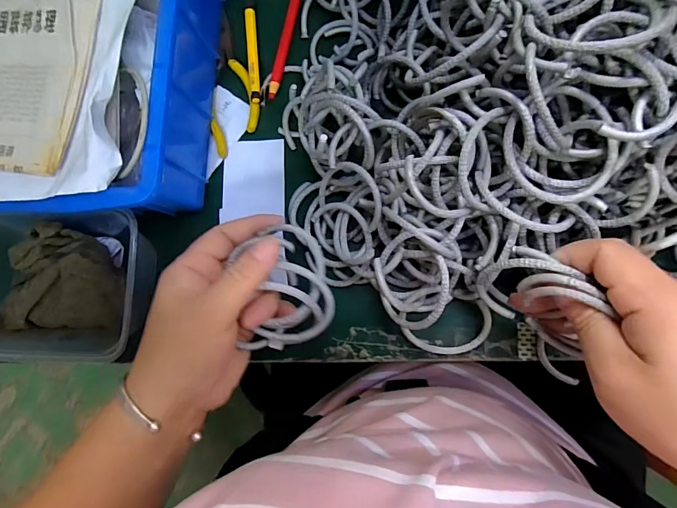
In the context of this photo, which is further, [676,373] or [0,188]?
[0,188]

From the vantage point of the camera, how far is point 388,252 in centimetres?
26.8

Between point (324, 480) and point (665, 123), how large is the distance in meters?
0.238

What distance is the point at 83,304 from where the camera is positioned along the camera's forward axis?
286 mm

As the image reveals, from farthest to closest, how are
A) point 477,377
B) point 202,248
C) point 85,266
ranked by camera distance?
1. point 477,377
2. point 85,266
3. point 202,248

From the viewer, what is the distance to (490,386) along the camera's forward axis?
1.233 feet

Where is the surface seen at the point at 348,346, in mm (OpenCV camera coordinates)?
(7, 72, 312)

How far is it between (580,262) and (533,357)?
111 millimetres

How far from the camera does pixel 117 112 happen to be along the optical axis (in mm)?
251

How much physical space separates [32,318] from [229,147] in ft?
0.654

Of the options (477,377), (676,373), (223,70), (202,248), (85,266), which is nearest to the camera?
(676,373)

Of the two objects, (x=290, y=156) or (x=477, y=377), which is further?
(x=477, y=377)

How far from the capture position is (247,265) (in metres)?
0.219

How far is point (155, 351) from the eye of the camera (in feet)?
0.714

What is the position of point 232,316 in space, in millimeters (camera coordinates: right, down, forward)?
(-59, 34, 217)

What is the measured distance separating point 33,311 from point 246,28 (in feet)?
0.937

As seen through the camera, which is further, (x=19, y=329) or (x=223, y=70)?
(x=223, y=70)

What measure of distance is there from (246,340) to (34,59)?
0.237 meters

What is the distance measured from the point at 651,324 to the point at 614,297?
1.9cm

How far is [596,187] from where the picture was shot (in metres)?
0.218

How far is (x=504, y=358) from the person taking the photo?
0.300 metres

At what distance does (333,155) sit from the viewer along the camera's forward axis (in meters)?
0.274

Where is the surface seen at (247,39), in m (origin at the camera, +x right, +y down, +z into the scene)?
(-0.079, -0.187, 0.330)
